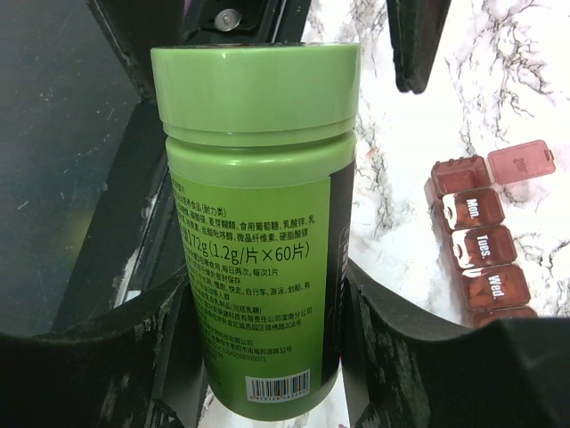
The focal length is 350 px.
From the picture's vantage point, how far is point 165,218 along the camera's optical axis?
32.8 centimetres

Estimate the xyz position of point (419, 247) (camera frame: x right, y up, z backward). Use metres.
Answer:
(0.105, -0.025, -0.277)

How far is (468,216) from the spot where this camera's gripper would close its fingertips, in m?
0.175

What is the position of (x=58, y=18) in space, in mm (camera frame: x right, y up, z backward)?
(-290, 250, -438)

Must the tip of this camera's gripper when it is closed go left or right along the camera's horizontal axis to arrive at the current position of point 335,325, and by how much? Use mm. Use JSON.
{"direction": "right", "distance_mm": 21}

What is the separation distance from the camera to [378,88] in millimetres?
326

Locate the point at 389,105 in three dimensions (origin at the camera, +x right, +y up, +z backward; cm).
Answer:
(9.3, 10.1, -31.8)

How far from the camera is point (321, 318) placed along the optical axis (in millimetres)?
98

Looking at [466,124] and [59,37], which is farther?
[59,37]

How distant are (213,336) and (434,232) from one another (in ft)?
0.744

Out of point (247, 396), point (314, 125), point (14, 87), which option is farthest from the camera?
point (14, 87)

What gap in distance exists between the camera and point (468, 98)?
0.306 meters

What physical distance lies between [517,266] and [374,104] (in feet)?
0.586

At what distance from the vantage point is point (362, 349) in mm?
93

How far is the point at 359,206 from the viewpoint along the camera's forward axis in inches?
11.66

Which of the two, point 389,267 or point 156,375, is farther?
point 389,267

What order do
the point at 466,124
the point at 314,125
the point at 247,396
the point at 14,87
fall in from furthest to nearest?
the point at 14,87, the point at 466,124, the point at 247,396, the point at 314,125

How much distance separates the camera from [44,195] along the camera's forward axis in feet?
1.181

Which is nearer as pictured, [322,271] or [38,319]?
[322,271]

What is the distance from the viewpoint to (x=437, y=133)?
30.2cm

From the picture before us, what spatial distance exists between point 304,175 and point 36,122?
440 mm

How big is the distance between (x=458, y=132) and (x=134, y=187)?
0.303 m

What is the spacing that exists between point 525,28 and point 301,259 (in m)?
0.363

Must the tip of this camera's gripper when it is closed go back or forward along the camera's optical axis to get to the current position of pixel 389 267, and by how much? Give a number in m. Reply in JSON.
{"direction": "forward", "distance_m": 0.128}

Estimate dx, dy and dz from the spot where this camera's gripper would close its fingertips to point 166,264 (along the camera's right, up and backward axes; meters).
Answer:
(-0.102, -0.024, -0.166)

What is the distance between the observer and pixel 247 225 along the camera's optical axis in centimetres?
7.7

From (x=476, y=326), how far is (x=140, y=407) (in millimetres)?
231
